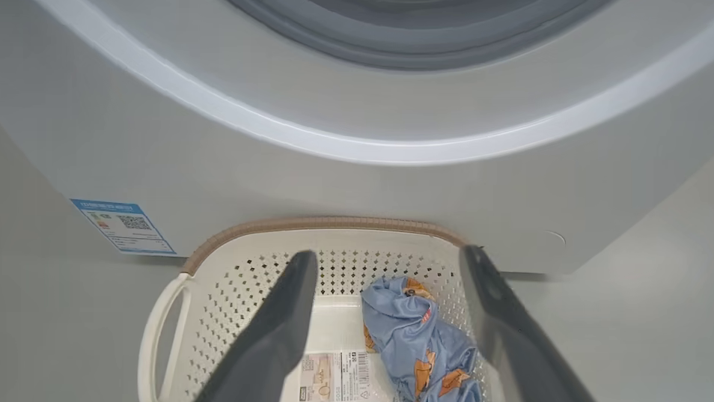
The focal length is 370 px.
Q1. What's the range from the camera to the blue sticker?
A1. around 37.0 cm

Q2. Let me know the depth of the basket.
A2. around 38.7 cm

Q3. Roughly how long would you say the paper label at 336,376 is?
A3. around 7.5 cm

